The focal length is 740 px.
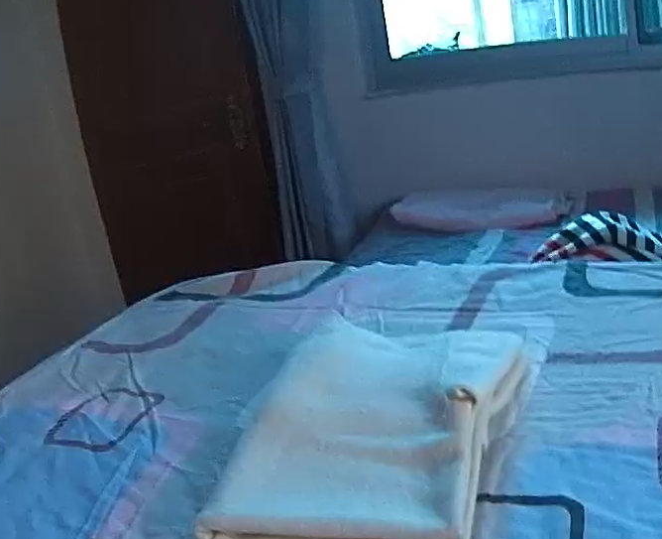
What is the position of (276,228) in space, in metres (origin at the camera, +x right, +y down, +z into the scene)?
(-0.199, -0.150, 2.696)

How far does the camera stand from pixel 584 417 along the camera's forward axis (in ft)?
1.768

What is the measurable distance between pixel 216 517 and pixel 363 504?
0.101 m

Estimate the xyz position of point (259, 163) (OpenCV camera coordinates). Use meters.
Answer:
(-0.265, -0.383, 2.646)

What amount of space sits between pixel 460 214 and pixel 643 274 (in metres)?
1.328

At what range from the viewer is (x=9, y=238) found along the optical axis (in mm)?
2689

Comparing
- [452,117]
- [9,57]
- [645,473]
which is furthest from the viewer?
[9,57]

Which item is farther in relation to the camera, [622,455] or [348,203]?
[348,203]

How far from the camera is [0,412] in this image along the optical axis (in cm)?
76.0

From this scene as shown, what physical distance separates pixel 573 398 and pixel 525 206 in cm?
156.7

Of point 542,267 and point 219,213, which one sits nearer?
point 542,267

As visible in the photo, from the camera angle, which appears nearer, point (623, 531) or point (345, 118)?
point (623, 531)

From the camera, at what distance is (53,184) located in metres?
2.877

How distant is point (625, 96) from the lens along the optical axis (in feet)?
7.054

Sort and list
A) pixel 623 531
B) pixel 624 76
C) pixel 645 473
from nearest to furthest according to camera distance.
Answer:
pixel 623 531
pixel 645 473
pixel 624 76

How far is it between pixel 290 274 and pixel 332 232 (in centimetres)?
149.3

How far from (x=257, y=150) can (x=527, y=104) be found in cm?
95.0

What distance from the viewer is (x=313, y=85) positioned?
244.9 centimetres

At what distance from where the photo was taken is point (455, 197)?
2.296m

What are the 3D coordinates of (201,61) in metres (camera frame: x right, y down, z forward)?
(-0.492, -0.762, 2.610)

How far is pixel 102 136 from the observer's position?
2.926 m

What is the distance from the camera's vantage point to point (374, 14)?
8.006ft

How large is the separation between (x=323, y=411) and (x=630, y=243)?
882 mm
